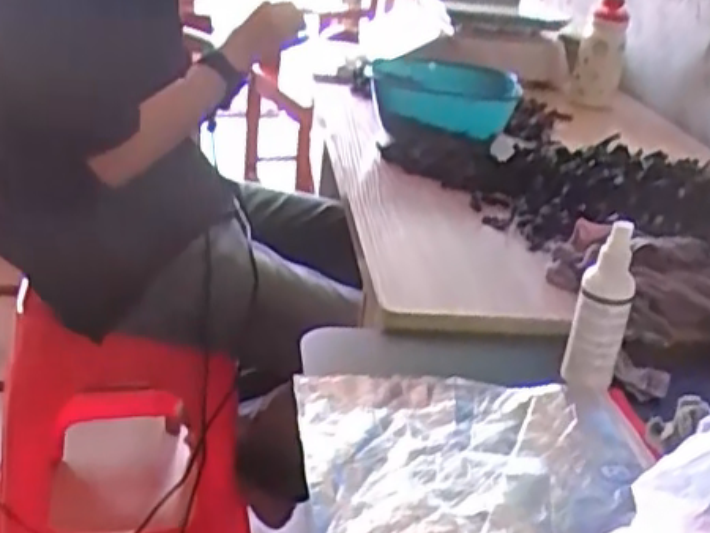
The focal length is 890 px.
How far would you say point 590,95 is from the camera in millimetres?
1597

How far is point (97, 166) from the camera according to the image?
1.154 metres

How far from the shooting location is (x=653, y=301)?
769 mm

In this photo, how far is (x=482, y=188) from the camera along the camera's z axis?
1.080 m

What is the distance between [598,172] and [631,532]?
1.926 feet

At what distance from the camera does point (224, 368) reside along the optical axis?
47.89 inches

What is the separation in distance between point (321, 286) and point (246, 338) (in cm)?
17.1

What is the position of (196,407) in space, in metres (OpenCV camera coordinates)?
(-0.231, 0.206, 1.305)

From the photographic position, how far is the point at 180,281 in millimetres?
1240

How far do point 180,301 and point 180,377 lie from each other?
4.41 inches

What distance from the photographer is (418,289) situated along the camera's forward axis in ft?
3.135

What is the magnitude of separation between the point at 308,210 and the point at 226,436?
0.392 m

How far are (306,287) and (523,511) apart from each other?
0.687 m

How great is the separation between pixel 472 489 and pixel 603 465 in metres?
0.099

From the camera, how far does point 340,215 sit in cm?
149.0

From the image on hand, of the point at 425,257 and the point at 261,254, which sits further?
the point at 261,254

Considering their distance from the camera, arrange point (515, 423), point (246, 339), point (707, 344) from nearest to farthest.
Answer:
point (515, 423)
point (707, 344)
point (246, 339)

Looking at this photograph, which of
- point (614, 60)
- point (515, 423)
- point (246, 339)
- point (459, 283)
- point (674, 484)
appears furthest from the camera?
point (614, 60)

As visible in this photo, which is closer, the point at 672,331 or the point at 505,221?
the point at 672,331

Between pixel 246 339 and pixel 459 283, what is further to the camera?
pixel 246 339

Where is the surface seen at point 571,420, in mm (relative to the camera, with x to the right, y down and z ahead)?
(155, 110, 636)

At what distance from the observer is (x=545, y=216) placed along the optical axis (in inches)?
38.00

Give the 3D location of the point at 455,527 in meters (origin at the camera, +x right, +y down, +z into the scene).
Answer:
(0.059, 0.154, 0.525)
